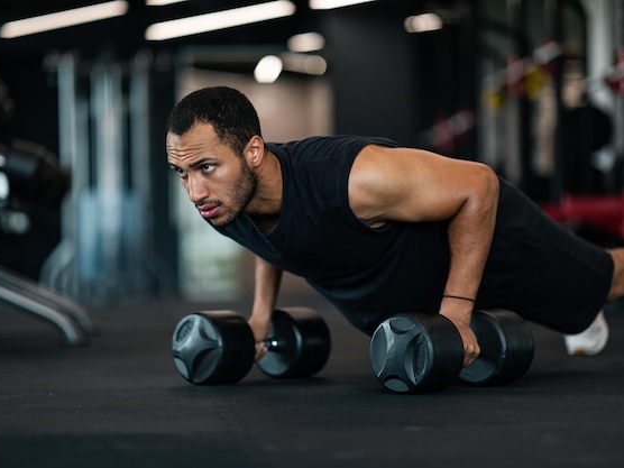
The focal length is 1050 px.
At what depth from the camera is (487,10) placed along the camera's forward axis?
1194cm

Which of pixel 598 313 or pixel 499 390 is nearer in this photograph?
pixel 499 390

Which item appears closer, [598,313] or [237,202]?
[237,202]

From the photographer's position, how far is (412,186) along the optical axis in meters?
2.06

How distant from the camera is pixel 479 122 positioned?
35.7 feet

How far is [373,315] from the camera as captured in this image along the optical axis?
7.86ft

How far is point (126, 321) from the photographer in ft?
17.5

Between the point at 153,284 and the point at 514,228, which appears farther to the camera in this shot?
the point at 153,284

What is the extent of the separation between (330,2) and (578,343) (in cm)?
518

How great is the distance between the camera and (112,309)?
21.8 feet

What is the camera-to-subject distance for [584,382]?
2.28 meters

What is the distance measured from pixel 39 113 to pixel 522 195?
21.5 ft

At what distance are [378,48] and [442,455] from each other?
6.68m

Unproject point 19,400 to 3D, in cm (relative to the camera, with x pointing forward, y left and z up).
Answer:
(210, 59, -33)

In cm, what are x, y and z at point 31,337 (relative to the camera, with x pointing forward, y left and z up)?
(427, 114, -42)

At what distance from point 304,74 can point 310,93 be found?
0.19m

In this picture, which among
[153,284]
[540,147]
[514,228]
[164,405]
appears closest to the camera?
[164,405]

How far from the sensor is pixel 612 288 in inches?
106

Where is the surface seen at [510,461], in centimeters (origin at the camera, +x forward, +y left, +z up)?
(135, -25, -29)

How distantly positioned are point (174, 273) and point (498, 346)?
656 cm

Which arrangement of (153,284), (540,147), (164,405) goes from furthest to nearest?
1. (540,147)
2. (153,284)
3. (164,405)

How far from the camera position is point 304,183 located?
2.12 m

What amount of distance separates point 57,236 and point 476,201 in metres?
6.67
